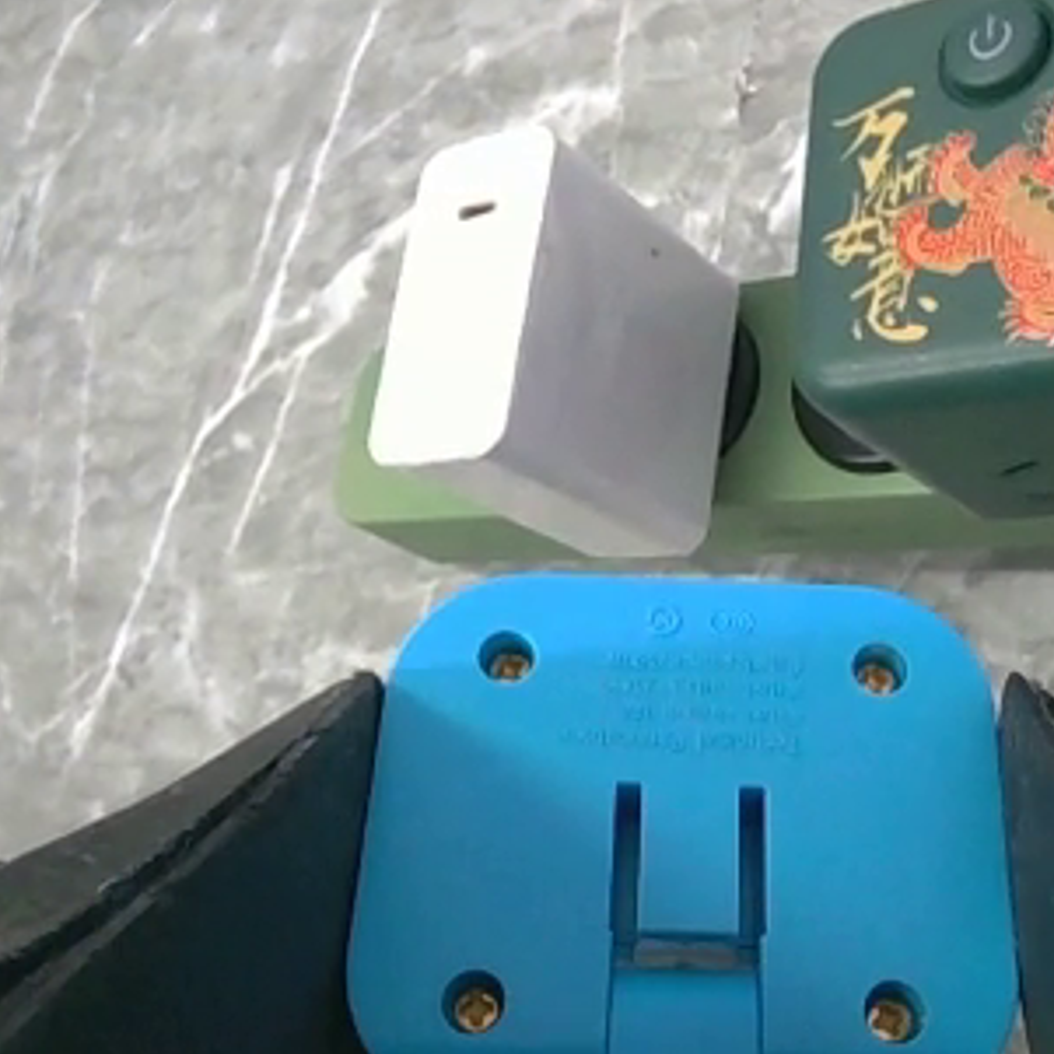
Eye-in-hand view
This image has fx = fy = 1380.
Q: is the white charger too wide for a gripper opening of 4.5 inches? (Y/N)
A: N.
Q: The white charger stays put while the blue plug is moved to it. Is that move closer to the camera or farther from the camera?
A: Farther.
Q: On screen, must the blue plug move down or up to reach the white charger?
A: Up.
